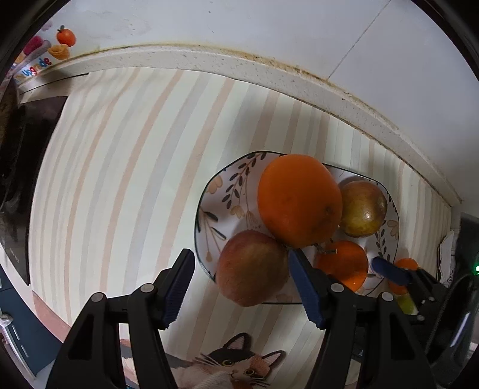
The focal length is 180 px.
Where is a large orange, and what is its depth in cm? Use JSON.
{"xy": [300, 203], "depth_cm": 12.5}
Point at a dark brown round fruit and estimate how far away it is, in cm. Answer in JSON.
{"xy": [365, 204], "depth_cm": 15.1}
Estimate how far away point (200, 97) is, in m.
0.21
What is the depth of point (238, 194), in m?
0.19
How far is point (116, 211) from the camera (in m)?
0.19
